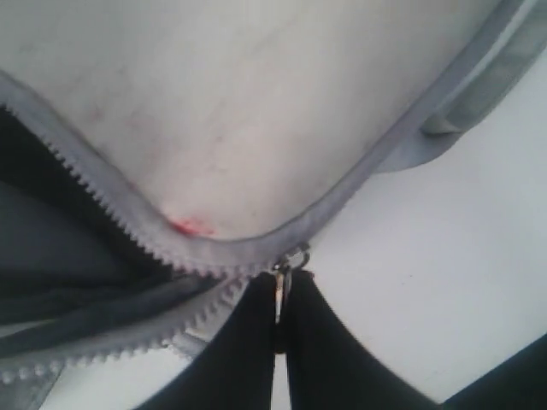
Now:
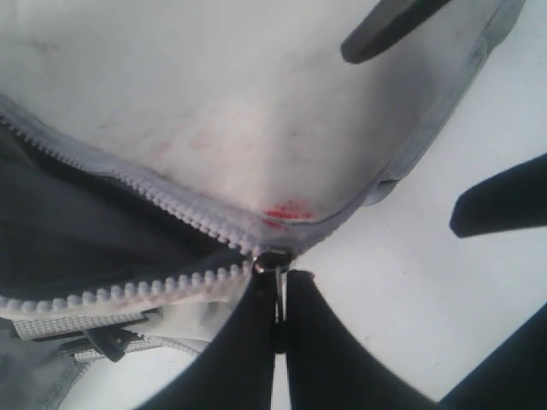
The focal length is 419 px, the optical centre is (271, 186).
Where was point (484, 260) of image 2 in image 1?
[508, 261]
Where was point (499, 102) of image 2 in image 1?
out of view
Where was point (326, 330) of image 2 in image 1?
on the gripper
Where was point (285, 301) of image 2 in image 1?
on the gripper
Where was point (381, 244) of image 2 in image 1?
[386, 236]
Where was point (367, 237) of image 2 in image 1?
[371, 227]
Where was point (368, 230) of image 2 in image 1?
[373, 219]
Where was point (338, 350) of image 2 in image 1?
on the gripper
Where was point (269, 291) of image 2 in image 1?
on the gripper
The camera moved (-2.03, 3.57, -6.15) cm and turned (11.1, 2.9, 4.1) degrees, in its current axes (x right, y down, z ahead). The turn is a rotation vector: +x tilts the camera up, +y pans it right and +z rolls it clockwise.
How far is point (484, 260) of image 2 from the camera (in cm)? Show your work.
In image 1: (508, 261)
Lens distortion: small
Corrected for the turn = (508, 261) rotated by (-11.1, -2.9, -4.1) degrees = (500, 328)
Shift in y = 328 − 260 = 68 px
Pixels from centre = 328 − 186 = 142 px
Depth = (focal length × move down − pixels from centre × move ahead) / shift = (419 × 3.57 − 142 × (-6.15)) / 68 = (1495.83 − (-873.3)) / 68 = 2369.13 / 68 = 34.8 cm
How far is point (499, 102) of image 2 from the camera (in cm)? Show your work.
In image 1: out of view, so can't triangulate
Depth ≈ 34.4 cm
